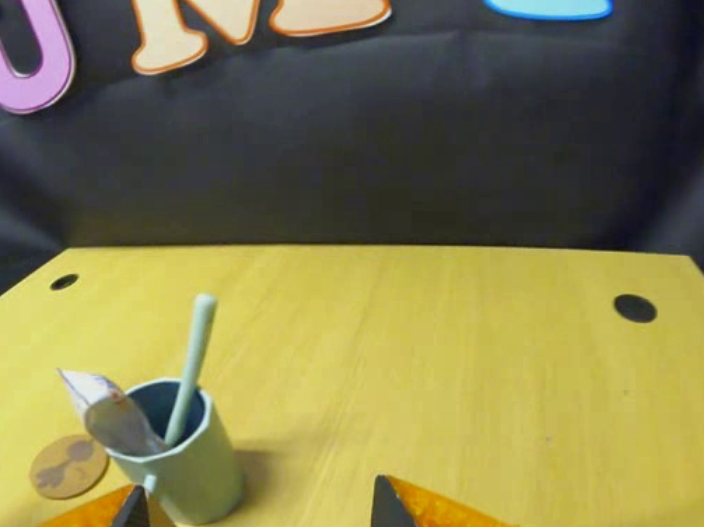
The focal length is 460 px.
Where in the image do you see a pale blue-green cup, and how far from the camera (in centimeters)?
(195,470), 23.5 centimeters

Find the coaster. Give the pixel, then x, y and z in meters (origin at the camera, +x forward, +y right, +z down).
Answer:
(67,466), at (0.299, -0.245, 0.205)

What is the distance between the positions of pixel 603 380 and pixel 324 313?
314 mm

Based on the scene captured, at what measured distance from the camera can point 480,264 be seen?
22.52 inches

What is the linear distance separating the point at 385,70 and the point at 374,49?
33 millimetres

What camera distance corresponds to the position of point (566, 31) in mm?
437

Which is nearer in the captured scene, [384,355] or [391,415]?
[391,415]

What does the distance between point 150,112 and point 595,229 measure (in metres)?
0.660

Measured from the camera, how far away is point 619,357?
37.7 centimetres

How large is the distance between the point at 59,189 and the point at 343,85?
1.732 ft

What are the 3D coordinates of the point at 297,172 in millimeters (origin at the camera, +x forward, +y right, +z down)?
(606, -71, -143)

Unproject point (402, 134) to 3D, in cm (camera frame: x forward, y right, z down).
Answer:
(55.4, 7.0, -18.6)

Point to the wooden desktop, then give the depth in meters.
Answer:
(451, 375), 0.389 meters

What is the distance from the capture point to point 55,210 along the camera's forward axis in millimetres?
683

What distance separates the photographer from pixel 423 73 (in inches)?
19.93

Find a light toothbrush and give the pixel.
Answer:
(195, 347)

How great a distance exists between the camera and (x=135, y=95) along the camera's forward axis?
55.9 cm

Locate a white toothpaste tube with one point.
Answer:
(112, 411)

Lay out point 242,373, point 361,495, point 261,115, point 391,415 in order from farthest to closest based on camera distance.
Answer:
point 261,115 → point 242,373 → point 391,415 → point 361,495

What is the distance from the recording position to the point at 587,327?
427 millimetres

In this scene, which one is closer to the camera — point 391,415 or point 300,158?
point 391,415

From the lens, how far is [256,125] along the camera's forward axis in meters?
0.573
